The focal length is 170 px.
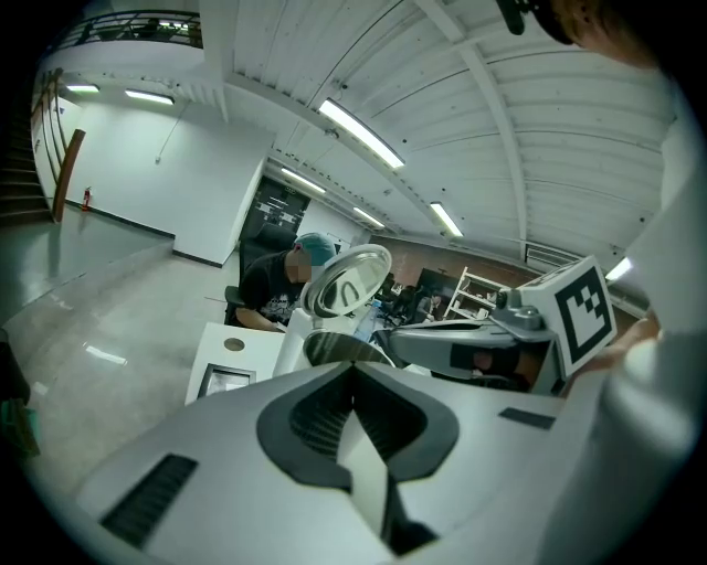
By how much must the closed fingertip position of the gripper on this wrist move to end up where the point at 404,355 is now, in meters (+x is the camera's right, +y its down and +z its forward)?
(0.038, 0.011, 0.025)

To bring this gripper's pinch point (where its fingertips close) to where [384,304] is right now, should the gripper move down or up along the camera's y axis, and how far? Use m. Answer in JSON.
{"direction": "down", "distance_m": 0.479}

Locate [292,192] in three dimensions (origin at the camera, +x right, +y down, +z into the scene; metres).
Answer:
(-1.855, -2.812, 4.710)

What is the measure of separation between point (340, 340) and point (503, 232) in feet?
13.380

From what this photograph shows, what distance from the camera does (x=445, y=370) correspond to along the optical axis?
0.110 m

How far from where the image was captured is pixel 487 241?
3.364 meters

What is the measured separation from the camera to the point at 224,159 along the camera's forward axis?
2.226 meters

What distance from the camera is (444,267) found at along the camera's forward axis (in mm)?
4338

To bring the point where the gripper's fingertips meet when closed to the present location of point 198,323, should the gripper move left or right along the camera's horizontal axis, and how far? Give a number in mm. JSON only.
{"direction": "left", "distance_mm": 1576}

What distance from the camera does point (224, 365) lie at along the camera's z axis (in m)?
0.311

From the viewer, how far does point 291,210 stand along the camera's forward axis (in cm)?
487.0

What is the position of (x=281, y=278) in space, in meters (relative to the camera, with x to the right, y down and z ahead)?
(-0.328, -0.016, 0.745)

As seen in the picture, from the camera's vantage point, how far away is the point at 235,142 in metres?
2.206

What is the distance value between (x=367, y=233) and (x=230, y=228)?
3.926 metres

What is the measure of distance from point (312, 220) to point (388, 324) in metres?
3.689

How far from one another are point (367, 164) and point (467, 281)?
353.9cm

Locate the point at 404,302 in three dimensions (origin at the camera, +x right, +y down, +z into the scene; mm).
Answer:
(1195, 468, 3633)

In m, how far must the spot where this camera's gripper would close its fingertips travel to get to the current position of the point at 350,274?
0.100

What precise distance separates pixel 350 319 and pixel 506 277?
378.8 centimetres

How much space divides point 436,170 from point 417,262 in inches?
123.92

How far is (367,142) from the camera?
162.0cm

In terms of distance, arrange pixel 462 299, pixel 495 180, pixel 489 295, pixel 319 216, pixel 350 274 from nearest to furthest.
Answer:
pixel 350 274 < pixel 495 180 < pixel 489 295 < pixel 462 299 < pixel 319 216

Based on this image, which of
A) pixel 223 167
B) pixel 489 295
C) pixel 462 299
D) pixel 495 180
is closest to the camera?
pixel 495 180

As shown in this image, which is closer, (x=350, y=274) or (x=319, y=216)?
(x=350, y=274)

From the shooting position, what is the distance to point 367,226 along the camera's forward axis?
17.413 feet

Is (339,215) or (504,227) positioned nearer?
(504,227)

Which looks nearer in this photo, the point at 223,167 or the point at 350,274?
the point at 350,274
